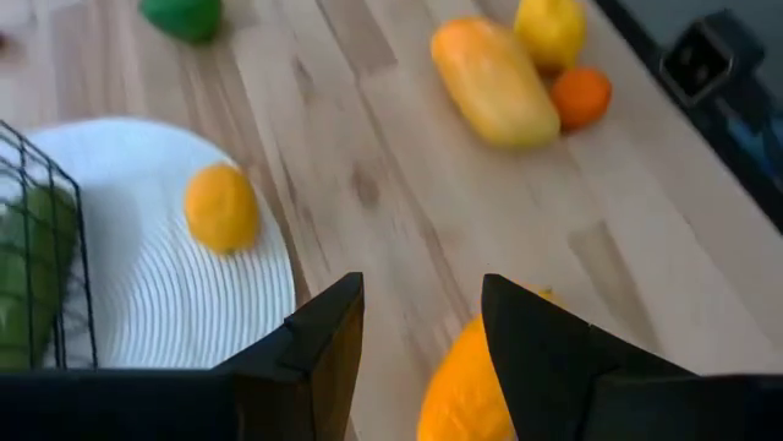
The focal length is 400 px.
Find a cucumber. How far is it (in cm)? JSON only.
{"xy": [50, 251], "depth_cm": 28.5}
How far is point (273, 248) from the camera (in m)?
0.290
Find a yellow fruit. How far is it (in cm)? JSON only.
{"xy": [222, 206], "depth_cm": 26.0}
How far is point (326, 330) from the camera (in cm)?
7.2
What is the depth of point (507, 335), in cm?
8.8
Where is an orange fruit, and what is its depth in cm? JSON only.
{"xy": [580, 92], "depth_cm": 28.3}
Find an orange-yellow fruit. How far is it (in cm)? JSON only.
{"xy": [466, 415], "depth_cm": 19.8}
